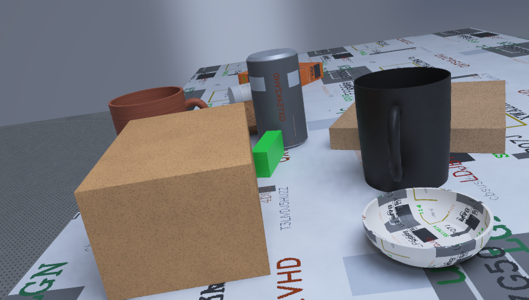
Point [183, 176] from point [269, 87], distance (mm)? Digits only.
275

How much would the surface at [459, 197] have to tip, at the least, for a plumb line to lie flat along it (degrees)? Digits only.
7

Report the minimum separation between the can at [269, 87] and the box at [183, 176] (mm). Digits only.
88

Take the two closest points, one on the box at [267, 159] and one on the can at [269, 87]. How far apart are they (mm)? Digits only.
8

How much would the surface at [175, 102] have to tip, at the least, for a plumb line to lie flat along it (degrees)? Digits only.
0

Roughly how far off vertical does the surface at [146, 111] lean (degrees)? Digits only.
0

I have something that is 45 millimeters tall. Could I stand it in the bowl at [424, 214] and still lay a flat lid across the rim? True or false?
false

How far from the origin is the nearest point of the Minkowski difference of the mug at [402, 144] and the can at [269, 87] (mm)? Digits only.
119

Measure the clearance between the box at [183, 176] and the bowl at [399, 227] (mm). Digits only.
74

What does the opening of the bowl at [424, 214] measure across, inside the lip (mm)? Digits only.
87

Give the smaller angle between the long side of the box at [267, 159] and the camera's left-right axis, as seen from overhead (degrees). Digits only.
75

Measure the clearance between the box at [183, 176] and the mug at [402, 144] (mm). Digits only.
107

